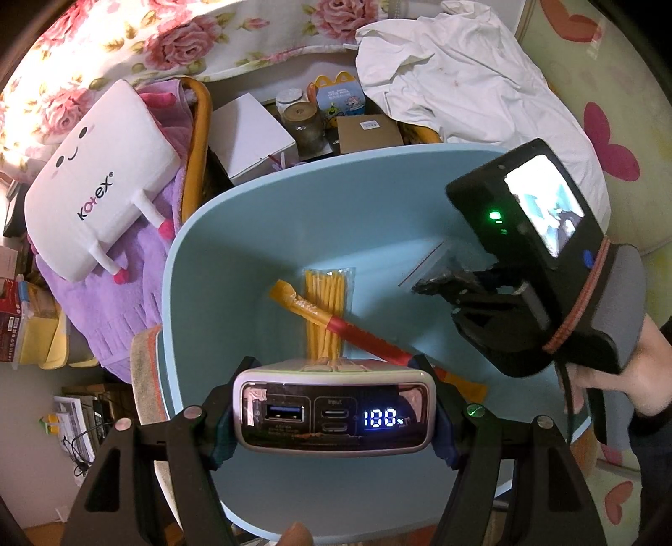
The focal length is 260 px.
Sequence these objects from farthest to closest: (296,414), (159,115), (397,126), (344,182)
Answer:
(397,126) > (159,115) > (344,182) > (296,414)

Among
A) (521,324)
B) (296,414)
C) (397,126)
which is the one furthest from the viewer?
(397,126)

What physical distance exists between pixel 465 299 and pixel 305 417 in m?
0.15

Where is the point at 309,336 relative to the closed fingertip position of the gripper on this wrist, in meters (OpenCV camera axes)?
(-0.023, 0.015, 0.147)

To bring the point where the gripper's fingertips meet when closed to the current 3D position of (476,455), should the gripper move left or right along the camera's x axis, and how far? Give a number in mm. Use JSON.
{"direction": "right", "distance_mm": 42}

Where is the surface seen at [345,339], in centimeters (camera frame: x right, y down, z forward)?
(1.5, 5.0, 26.4)

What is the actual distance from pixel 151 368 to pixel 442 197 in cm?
42.4

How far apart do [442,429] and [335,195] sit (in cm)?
17.8

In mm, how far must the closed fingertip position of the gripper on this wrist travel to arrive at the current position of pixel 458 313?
100

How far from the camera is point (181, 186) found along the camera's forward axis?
37.9 cm

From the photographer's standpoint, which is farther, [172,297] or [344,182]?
[344,182]

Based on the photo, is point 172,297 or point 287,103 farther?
point 287,103

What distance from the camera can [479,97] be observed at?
0.35 m

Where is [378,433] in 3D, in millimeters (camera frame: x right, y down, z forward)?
(16, 48, 76)

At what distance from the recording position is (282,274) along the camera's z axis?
0.29m

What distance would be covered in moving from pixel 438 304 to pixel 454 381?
0.298ft

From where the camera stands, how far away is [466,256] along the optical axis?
29.5cm

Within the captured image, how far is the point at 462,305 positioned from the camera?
0.18 metres

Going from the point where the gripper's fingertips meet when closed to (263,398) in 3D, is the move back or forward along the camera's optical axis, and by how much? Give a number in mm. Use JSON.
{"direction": "back", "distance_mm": 52}

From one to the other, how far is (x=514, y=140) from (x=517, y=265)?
0.49 meters

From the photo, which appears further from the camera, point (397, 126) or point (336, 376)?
point (397, 126)

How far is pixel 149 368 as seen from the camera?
291 mm

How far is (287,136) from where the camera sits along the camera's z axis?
1.545ft

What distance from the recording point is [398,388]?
79 mm

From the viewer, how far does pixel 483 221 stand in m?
0.10

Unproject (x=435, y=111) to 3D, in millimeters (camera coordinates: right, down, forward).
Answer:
(189, -323, 357)

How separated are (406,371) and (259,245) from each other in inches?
7.43
